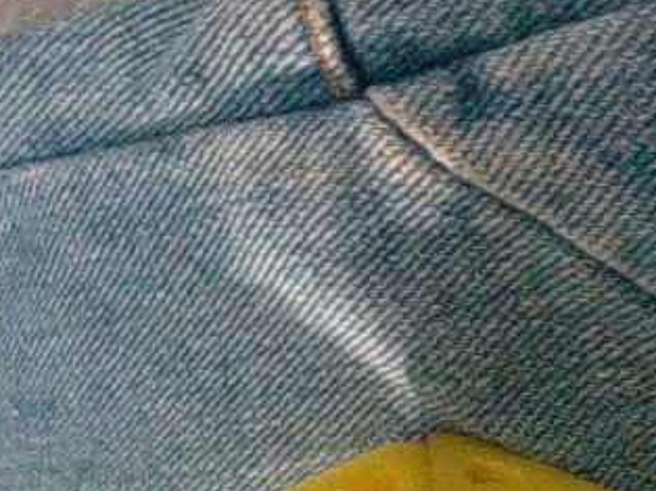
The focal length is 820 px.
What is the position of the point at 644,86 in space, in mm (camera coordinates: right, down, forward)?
(28, -14, 69)

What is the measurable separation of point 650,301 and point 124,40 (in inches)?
2.53

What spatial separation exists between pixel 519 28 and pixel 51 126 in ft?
0.193

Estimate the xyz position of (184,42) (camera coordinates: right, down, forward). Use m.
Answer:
(-0.016, -0.022, 0.091)

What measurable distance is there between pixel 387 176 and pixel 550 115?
17 mm

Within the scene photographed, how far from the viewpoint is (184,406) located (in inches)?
4.12

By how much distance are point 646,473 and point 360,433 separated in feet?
0.103

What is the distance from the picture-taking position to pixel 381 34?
0.261 feet

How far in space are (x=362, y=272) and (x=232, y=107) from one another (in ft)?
0.075

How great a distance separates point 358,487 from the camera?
81 millimetres

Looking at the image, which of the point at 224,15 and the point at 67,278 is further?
the point at 67,278

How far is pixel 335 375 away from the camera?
93mm

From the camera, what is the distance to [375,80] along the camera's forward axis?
8.2 centimetres

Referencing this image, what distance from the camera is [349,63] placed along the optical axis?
82mm

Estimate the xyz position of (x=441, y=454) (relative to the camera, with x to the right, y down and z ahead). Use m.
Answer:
(0.012, 0.022, 0.086)

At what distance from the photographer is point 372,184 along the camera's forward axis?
0.082m

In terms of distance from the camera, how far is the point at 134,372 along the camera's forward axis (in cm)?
10.7

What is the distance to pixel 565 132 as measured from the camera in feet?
0.239

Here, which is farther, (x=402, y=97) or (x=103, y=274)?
(x=103, y=274)

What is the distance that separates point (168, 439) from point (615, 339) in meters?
0.058

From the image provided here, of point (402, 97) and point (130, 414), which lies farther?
point (130, 414)
